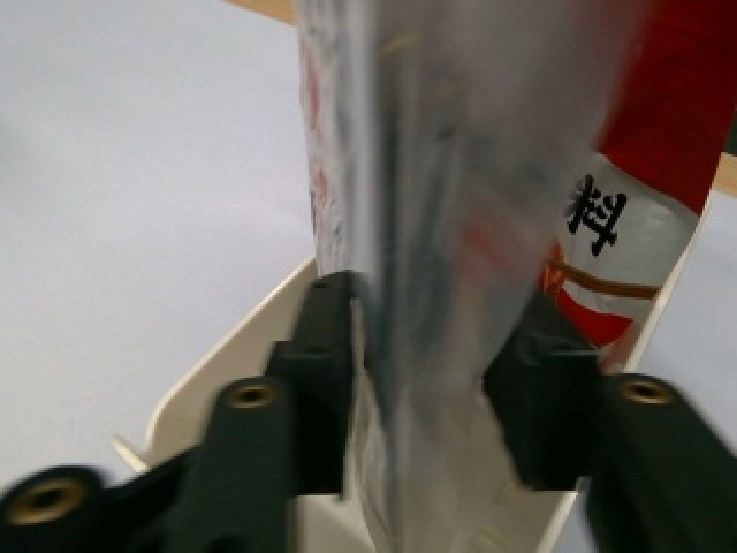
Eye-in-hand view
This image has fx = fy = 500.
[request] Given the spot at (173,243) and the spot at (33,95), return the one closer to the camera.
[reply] The spot at (173,243)
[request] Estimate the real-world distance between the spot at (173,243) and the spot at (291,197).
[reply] 3.2 in
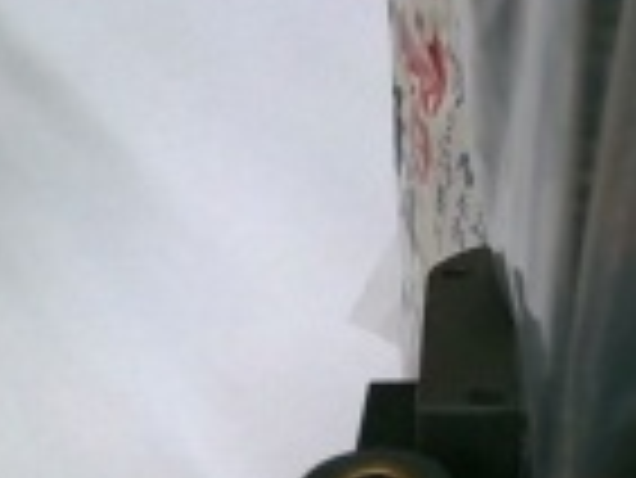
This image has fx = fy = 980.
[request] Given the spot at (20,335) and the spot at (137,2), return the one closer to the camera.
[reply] The spot at (20,335)
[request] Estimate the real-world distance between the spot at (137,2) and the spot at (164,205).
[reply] 6.9 in
